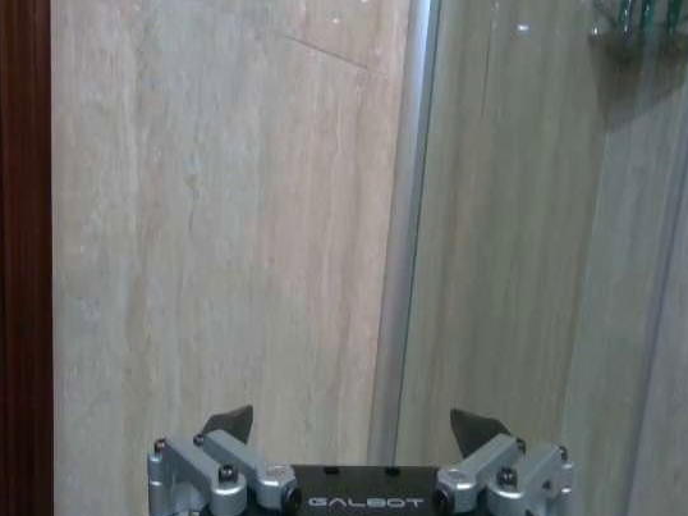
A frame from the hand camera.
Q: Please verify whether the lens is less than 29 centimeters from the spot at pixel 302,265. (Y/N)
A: N
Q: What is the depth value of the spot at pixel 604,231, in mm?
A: 1255 millimeters
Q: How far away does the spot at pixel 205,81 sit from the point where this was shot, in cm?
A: 52.1 centimeters
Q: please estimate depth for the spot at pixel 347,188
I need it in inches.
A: 26.4 inches
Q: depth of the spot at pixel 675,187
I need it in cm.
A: 113.1 centimeters
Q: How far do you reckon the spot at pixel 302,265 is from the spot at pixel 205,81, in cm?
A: 23.3 centimeters
